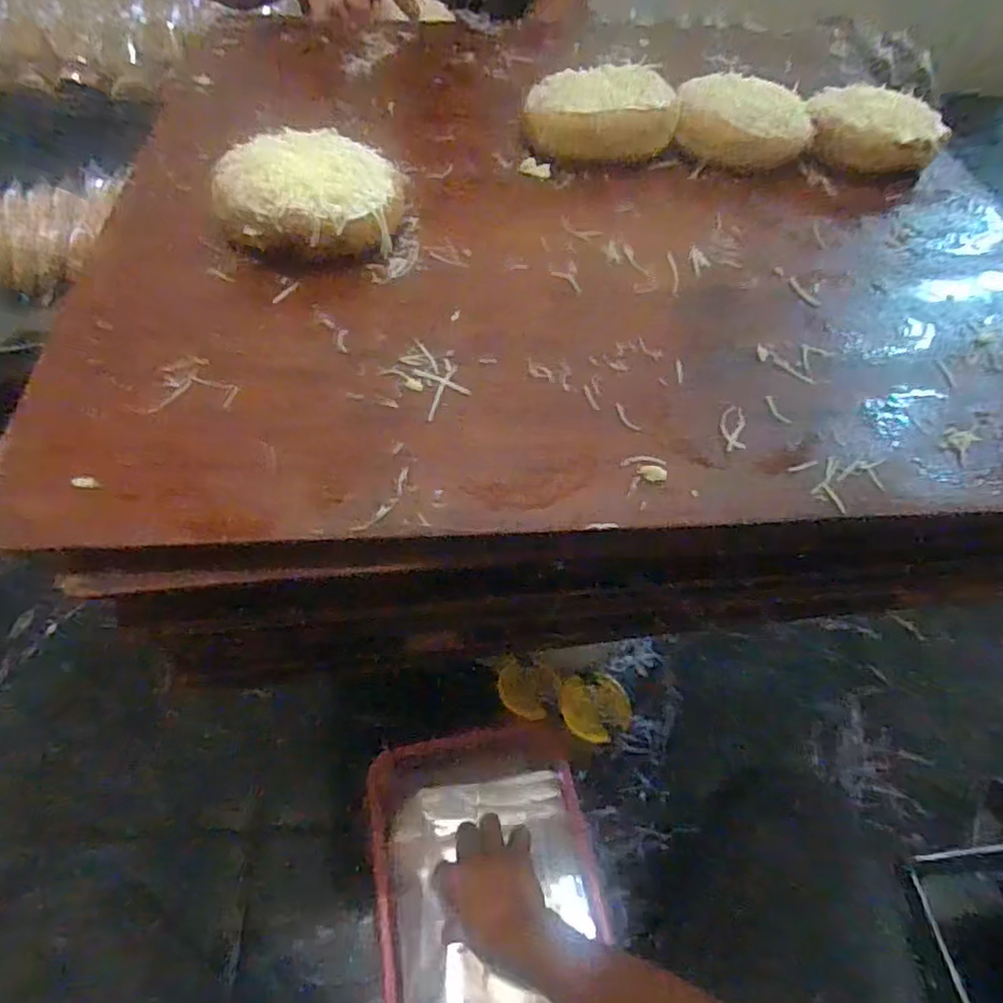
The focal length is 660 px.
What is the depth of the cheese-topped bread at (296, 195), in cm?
36.5
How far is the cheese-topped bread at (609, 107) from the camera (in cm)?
45.0
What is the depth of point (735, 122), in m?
0.444
